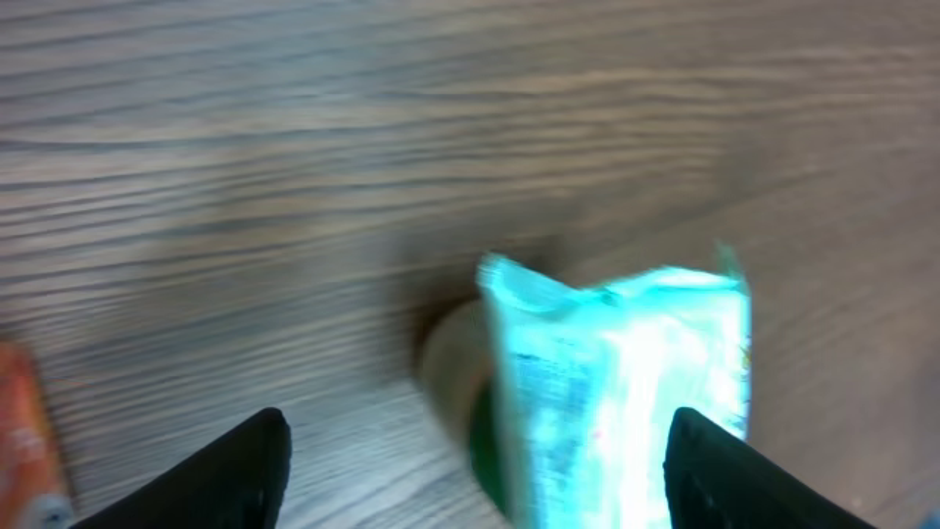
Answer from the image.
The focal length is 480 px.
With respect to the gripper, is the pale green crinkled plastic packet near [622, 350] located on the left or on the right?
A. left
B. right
B
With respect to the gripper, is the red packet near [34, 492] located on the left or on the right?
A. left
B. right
A
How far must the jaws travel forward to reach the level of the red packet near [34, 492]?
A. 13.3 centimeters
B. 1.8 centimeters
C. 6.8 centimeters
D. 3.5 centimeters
D
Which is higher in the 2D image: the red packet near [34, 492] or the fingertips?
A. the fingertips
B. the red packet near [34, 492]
A
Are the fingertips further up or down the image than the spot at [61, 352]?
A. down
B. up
A
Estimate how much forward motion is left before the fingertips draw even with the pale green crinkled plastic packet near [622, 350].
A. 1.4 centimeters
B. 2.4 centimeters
B
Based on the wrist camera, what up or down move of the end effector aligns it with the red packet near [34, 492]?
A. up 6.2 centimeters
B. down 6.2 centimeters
B
